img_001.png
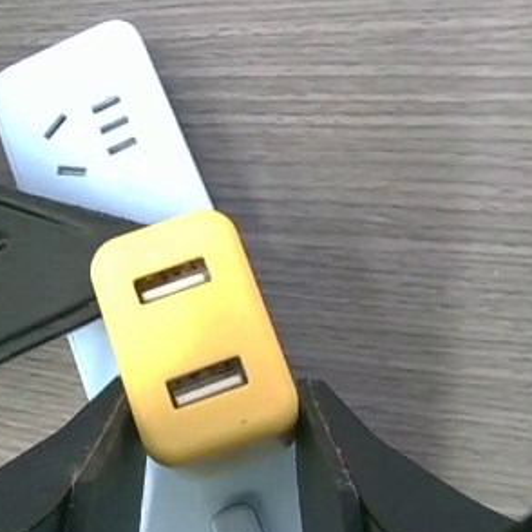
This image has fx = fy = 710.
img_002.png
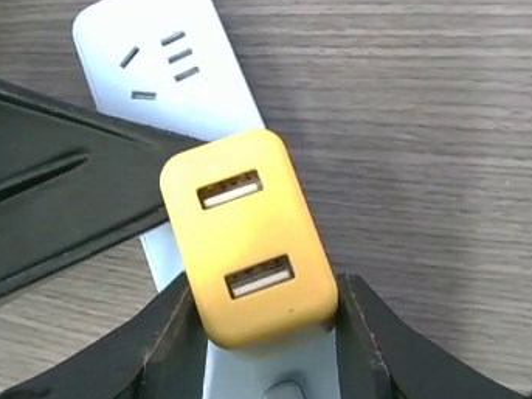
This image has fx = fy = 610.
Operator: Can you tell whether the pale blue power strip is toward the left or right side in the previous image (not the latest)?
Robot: Left.
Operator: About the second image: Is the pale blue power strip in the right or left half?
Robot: Left.
